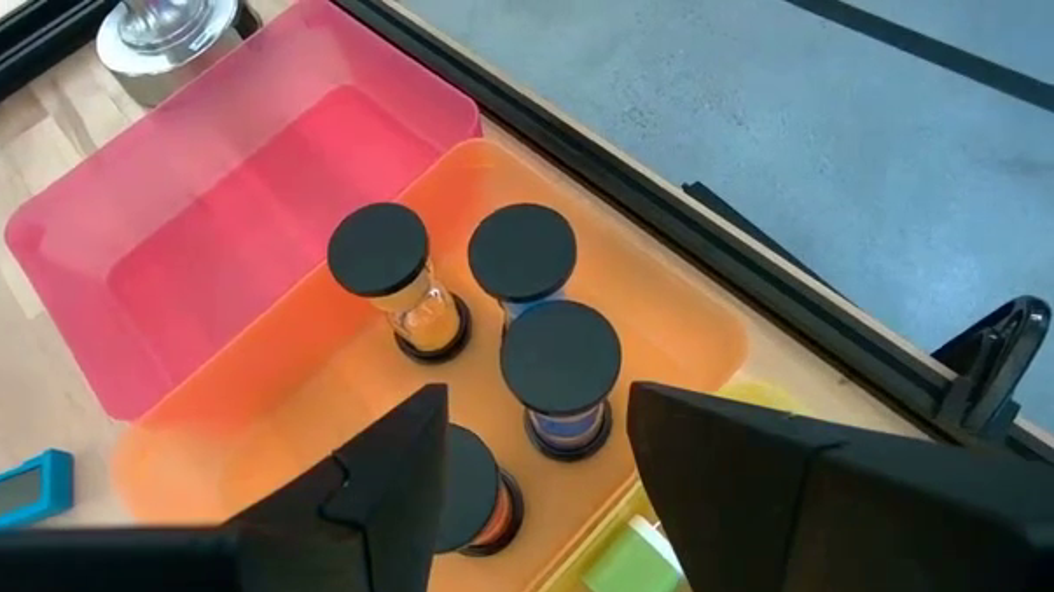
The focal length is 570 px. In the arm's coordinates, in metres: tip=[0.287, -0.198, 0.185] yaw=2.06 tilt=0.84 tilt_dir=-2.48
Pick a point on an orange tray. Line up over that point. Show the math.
Orange tray: at (637, 287)
Spot straight below the gripper: (585, 523)
Gap right in the picture ≈ 0.036 m
Gap up in the picture ≈ 0.114 m
Picture right, in the arm's axes = (cos(yaw), sin(yaw)) = (cos(2.06), sin(2.06)) = (-0.470, 0.883)
Picture up, in the arm's axes = (-sin(yaw), cos(yaw)) = (-0.883, -0.470)
Move = gap right * picture right + gap up * picture up = 0.036 * (-0.470, 0.883) + 0.114 * (-0.883, -0.470) = (-0.118, -0.022) m
Goal = tip + move = (0.287, -0.198) + (-0.118, -0.022) = (0.169, -0.220) m
Length of the move = sqrt((-0.118)^2 + (-0.022)^2) = 0.120 m
Lined up before the move (within 0.02 m)? 0.120 >= 0.02, so no
